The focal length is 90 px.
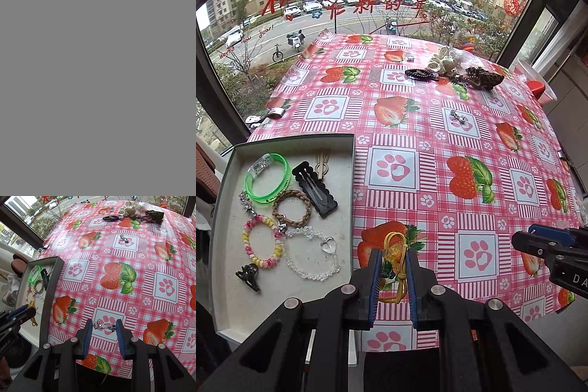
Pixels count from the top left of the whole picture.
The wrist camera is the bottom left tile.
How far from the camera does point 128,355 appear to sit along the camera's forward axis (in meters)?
0.06

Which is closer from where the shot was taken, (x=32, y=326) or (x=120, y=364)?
(x=120, y=364)

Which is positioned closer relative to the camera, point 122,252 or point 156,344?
point 156,344

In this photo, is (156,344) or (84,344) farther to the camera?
(156,344)

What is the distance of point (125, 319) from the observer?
19.9 cm

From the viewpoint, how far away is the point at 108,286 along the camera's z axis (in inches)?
8.93

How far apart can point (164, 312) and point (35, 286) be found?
42.1cm

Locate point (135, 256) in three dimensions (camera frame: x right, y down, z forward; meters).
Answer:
(0.102, -0.104, 0.227)

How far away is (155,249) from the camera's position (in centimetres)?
21.7

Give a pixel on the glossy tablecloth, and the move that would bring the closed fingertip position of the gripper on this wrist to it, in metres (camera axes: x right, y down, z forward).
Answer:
(151,256), offset (0.140, -0.153, 0.089)

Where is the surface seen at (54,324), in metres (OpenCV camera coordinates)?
(-0.131, 0.090, 0.246)

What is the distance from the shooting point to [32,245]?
60.0 centimetres

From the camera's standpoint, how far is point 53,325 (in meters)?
0.25

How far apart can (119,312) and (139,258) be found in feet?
0.51

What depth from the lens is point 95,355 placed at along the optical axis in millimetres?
194

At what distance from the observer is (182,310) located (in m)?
0.16

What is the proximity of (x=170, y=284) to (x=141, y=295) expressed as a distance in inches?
3.47

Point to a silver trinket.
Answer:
(104, 326)

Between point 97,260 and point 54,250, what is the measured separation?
211 mm
